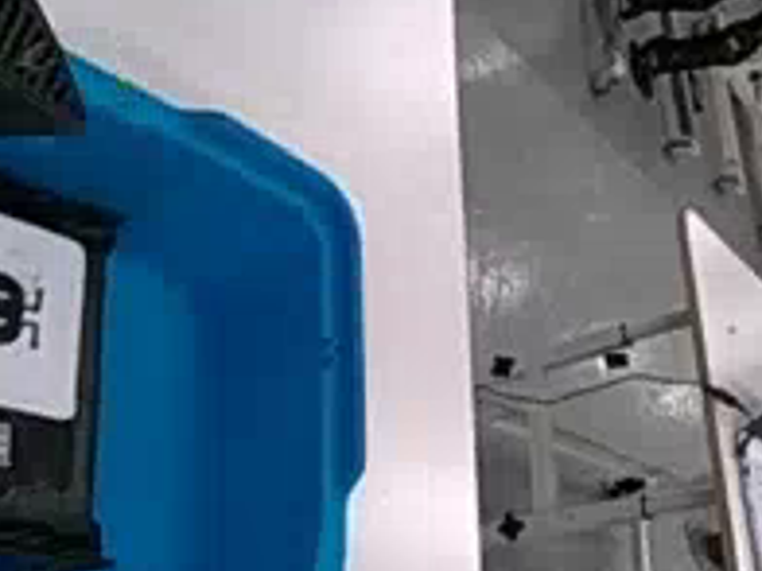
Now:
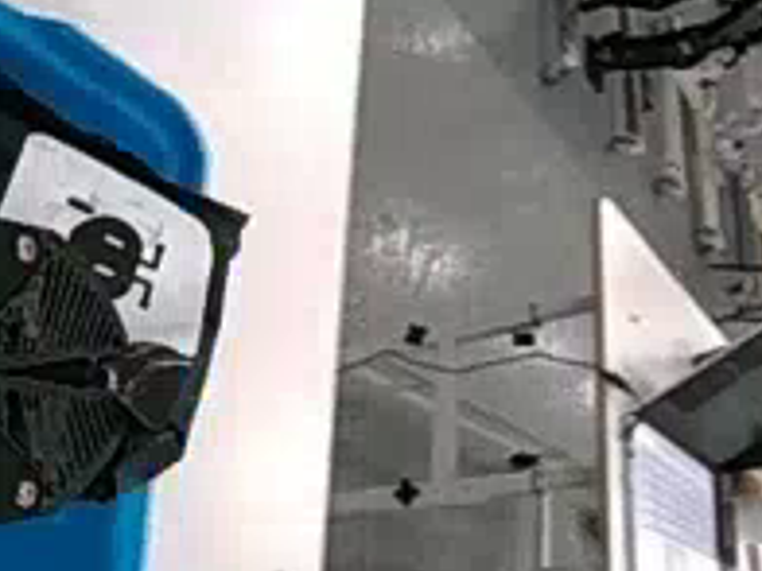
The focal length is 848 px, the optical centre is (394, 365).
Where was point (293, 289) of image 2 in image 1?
[425, 345]
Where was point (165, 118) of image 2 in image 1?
[320, 196]
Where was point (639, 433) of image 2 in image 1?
[751, 447]
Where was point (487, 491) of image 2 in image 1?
[594, 519]
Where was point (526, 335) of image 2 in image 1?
[619, 357]
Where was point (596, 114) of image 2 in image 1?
[649, 120]
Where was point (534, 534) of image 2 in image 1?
[633, 553]
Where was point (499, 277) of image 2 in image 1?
[572, 296]
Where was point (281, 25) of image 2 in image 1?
[385, 79]
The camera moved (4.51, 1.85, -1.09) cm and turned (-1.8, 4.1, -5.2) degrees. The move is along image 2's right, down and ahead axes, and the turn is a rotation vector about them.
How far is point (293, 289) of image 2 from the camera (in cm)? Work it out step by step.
In image 1: (425, 345)
Lens distortion: small
Corrected for the turn = (425, 345) rotated by (1.8, -4.1, 5.2) degrees = (367, 318)
Shift in x = 367 - 293 = 74 px
Pixels from centre = 367 - 394 = -27 px
Depth = (focal length · move right - pixels from centre · move ahead) / shift = (848 · 4.51 - (-27) · (-1.09)) / 74 = (3824.48 - 29.43) / 74 = 3795.05 / 74 = 51.3 cm
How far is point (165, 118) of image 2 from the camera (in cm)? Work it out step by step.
In image 1: (320, 196)
Lens distortion: small
Corrected for the turn = (320, 196) rotated by (1.8, -4.1, 5.2) degrees = (275, 158)
Shift in x = 275 - 165 = 110 px
Pixels from centre = 275 - 394 = -119 px
Depth = (focal length · move right - pixels from centre · move ahead) / shift = (848 · 4.51 - (-119) · (-1.09)) / 110 = (3824.48 - 129.71) / 110 = 3694.77 / 110 = 33.6 cm
